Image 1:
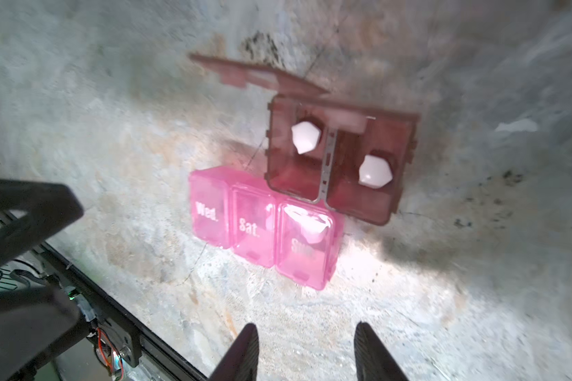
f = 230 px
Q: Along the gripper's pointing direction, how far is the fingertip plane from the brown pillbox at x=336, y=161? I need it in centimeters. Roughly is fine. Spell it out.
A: three centimetres
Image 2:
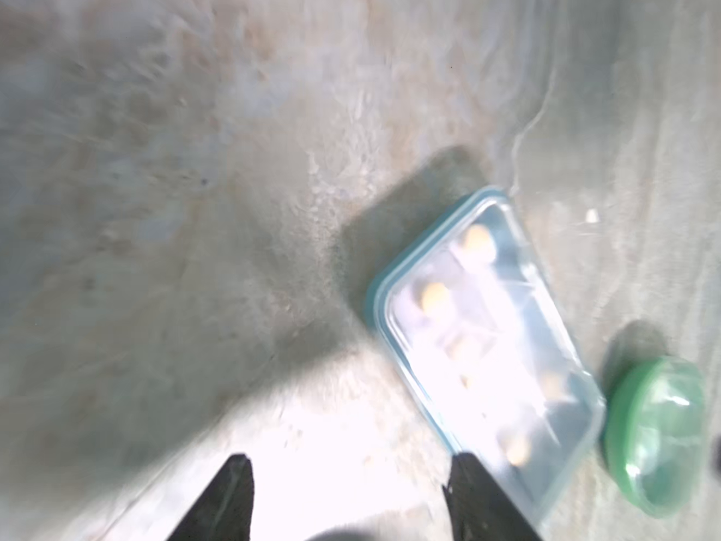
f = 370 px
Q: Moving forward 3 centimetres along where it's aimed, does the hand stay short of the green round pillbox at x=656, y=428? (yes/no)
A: yes
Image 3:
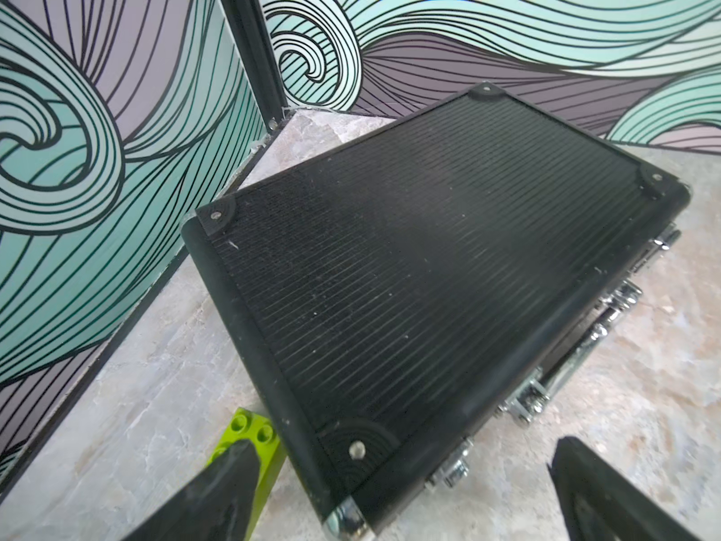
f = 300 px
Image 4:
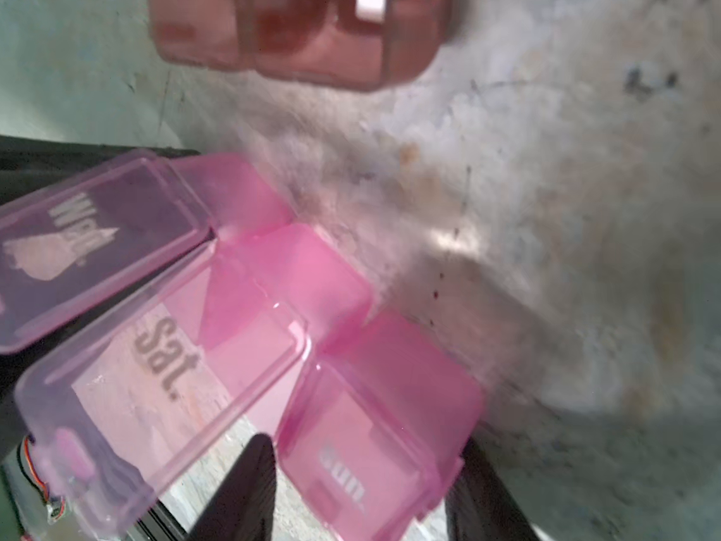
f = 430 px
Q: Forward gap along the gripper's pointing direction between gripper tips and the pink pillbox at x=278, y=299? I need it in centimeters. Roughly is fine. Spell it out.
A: one centimetre
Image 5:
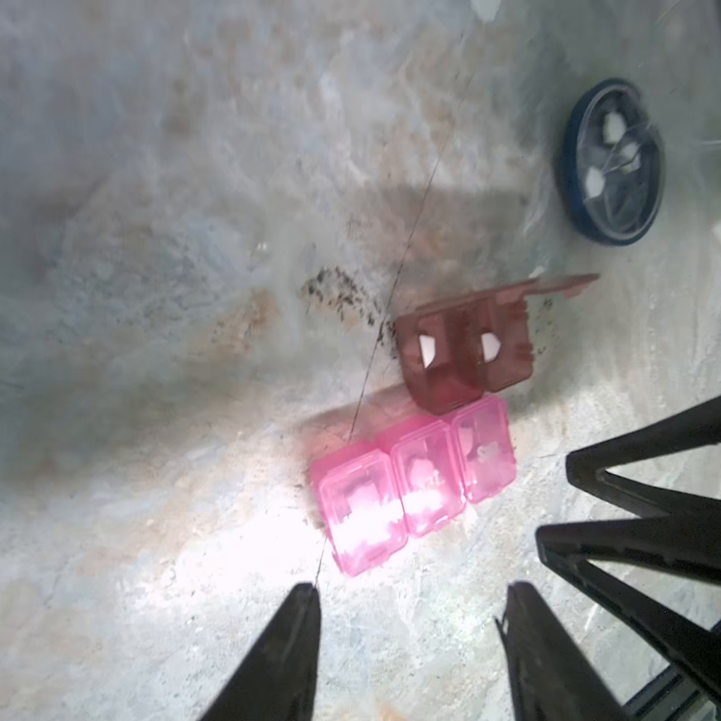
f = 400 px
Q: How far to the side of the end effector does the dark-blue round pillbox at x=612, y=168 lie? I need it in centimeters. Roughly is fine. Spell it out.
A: right ten centimetres
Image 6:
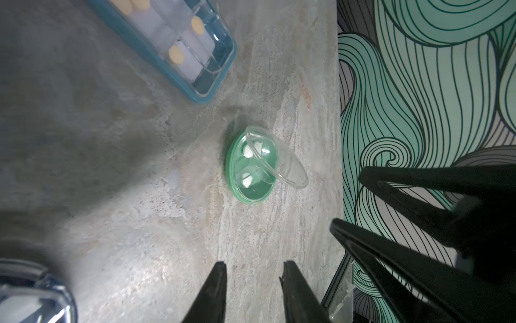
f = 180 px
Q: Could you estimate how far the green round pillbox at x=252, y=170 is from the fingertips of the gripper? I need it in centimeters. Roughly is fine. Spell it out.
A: ten centimetres
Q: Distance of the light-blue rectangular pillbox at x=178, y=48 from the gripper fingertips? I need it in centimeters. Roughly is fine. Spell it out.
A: fifteen centimetres
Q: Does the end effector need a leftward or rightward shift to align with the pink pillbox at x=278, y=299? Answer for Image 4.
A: left
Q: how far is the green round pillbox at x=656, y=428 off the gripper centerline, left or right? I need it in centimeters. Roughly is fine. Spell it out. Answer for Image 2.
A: right sixteen centimetres
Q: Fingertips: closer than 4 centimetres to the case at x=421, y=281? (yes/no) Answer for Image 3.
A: no
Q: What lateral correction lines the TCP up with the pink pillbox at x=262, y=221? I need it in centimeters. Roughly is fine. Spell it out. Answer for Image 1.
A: left two centimetres
